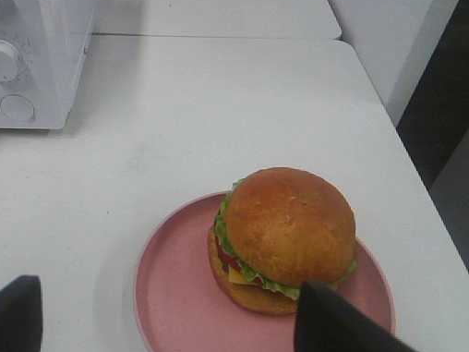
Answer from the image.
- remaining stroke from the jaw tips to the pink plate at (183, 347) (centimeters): 17.9
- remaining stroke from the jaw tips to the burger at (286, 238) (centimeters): 17.7
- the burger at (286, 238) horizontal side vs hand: right
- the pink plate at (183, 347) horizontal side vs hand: right
